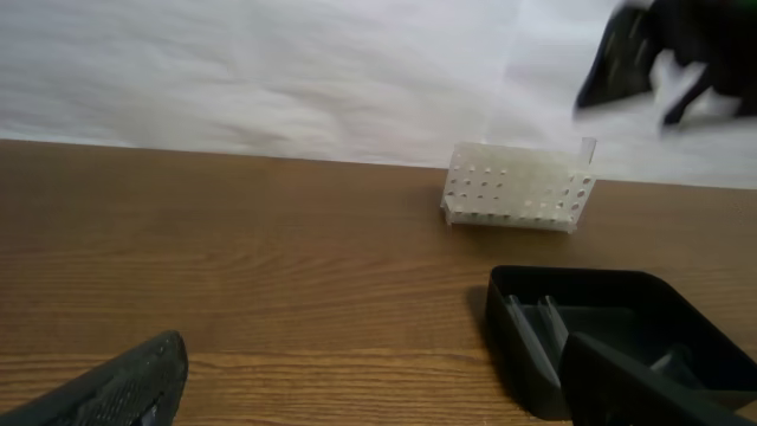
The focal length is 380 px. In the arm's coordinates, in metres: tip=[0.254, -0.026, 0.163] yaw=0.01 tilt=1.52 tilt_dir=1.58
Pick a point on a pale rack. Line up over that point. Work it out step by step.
Pale rack: pixel (517, 186)
Spot straight below the gripper: below the image
Error right in the image ≈ 0.188 m
Error up in the image ≈ 0.377 m
Image right, in the arm's axes = (cos(yaw), sin(yaw)) = (cos(0.01), sin(0.01)) = (1.000, 0.010)
Image up, in the arm's axes = (-sin(yaw), cos(yaw)) = (-0.010, 1.000)
Move = error right × image right + error up × image up = 0.188 × (1.000, 0.010) + 0.377 × (-0.010, 1.000) = (0.184, 0.379) m
New position = tip + move = (0.254, -0.026) + (0.184, 0.379) = (0.438, 0.353) m
Distance to move = √(0.184² + 0.379²) = 0.421 m
Lined up to begin with (within 0.02 m)? 0.421 ≥ 0.02, so no
